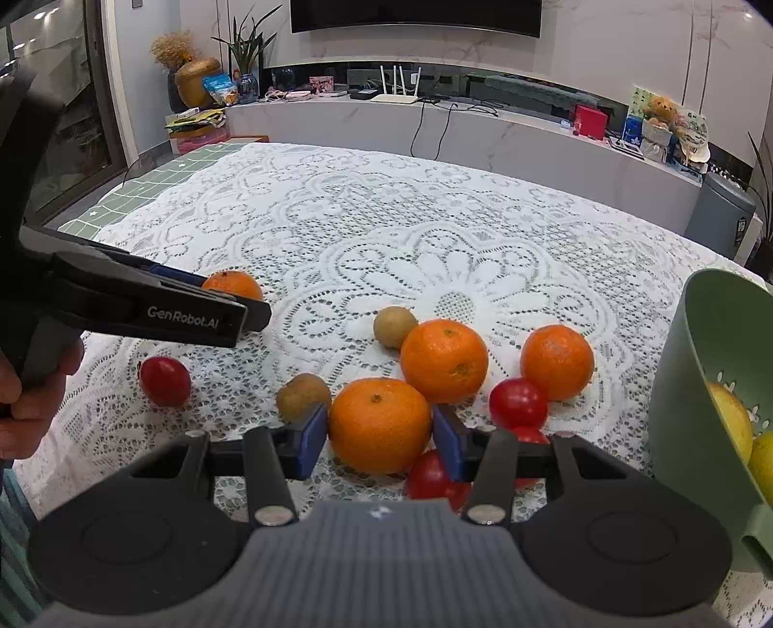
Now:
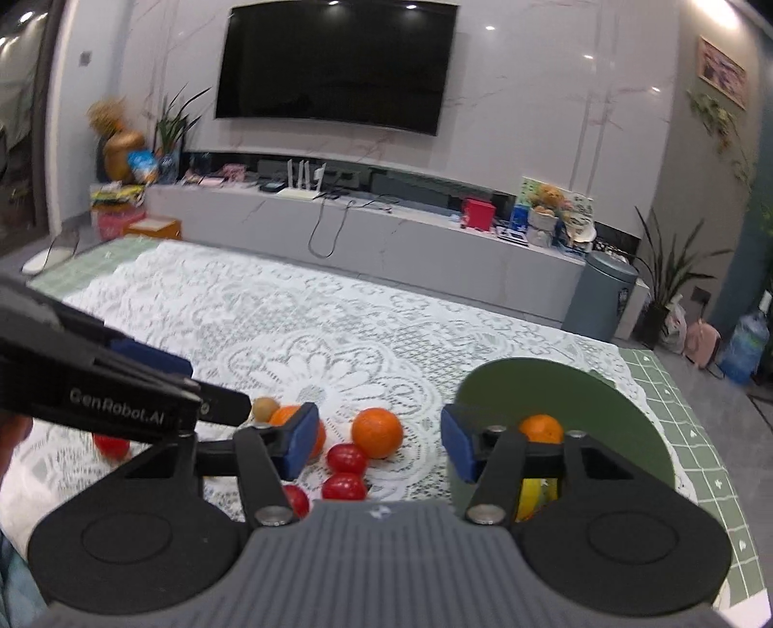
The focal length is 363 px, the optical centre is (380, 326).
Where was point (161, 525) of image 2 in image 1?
on the gripper
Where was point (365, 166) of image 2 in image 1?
[463, 69]
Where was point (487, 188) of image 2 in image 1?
[595, 97]
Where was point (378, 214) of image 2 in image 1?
[484, 117]
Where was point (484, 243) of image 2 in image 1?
[599, 152]
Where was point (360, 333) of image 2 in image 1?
[503, 228]
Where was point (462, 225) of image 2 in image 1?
[574, 132]
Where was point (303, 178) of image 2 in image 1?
[398, 83]
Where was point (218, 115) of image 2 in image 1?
[295, 29]
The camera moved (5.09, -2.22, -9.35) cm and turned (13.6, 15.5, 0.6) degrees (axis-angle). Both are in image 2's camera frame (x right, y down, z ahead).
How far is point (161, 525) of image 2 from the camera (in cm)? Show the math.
In image 1: it moves with the camera, so can't triangulate
Estimated depth: about 4.6 cm
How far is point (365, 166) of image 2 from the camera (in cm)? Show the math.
In image 1: (463, 69)
Lens distortion: too large to triangulate
Estimated depth: about 173.7 cm
